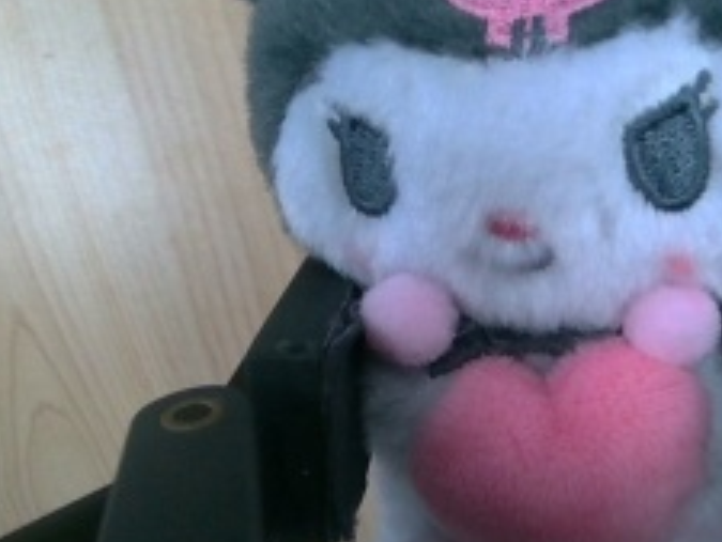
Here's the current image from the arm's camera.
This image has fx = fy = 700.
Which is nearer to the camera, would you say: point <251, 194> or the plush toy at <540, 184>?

The plush toy at <540, 184> is in front.

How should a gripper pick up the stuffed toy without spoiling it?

Squeeze its soft body gently and avoid pulling on the small pom-poms.

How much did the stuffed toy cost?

Can't tell from the photo.

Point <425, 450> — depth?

Roughly 7.5cm from the viewpoint.

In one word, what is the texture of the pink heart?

Fuzzy

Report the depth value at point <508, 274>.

7.1cm or so.

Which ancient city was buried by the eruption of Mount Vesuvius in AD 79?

Pompeii

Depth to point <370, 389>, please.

Estimated at 8.2cm.

